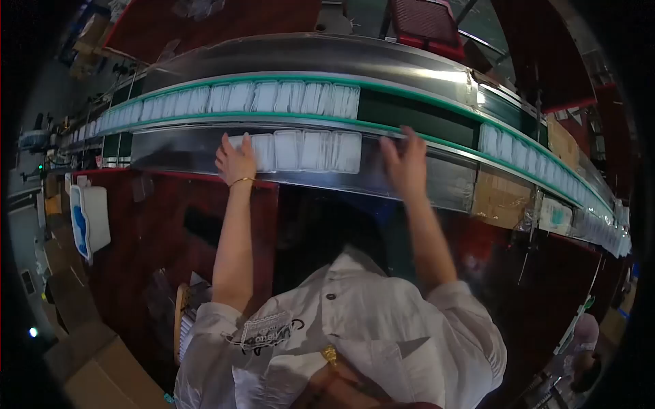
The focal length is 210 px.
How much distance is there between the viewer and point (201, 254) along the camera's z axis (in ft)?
1.819

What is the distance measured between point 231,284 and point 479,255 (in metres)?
0.770

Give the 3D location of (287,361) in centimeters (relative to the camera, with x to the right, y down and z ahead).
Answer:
(-3.2, 13.0, 14.7)

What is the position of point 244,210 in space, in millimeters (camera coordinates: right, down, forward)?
(-144, -4, 355)

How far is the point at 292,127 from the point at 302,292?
0.315 meters

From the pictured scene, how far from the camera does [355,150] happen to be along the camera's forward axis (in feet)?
1.308

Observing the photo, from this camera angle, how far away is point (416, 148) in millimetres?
334

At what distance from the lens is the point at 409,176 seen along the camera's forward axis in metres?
0.331

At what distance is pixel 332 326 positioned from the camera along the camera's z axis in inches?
8.15

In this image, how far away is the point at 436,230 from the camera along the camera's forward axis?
1.074 ft

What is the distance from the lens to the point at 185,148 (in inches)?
17.48

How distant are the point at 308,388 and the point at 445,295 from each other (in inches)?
9.16

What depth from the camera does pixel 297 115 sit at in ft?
1.298

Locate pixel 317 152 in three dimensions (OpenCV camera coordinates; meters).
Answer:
(-0.015, -0.120, 0.407)

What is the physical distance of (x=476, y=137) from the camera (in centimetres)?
38.2
